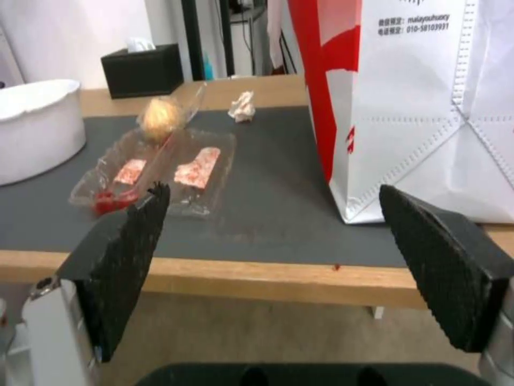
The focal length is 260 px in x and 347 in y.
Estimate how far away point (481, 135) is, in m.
0.244
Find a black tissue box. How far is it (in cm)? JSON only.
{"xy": [147, 73], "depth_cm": 80.1}
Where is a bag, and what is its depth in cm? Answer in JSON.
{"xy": [409, 78], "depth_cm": 24.0}
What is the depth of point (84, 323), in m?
0.073
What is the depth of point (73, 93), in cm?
50.5
